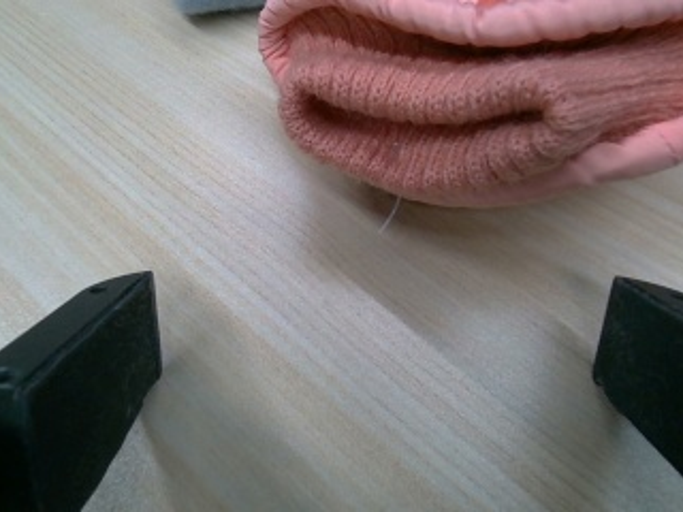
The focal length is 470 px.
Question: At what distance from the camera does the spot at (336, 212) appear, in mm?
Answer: Maybe 115 millimetres.

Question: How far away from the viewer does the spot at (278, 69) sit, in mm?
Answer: Maybe 117 millimetres.

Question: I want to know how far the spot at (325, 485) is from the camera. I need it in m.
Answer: That's 0.087 metres.

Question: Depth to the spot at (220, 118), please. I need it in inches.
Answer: 5.1 inches.

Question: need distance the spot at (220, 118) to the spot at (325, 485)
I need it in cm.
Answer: Straight line: 9.7 centimetres.

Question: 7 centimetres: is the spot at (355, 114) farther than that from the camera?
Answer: Yes

